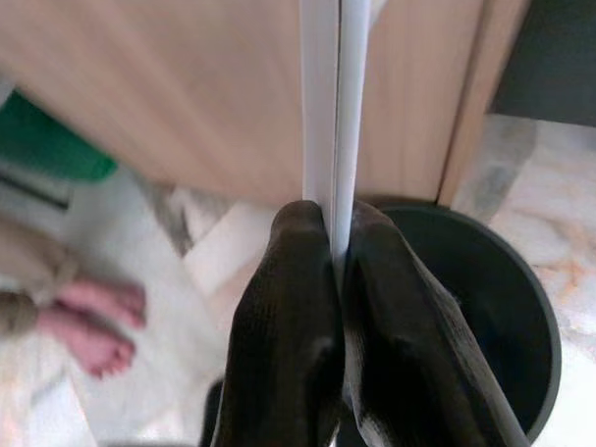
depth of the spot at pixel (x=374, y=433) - 6.8 centimeters.
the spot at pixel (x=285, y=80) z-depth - 31.7 centimeters.
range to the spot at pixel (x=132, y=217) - 90.3 centimeters.
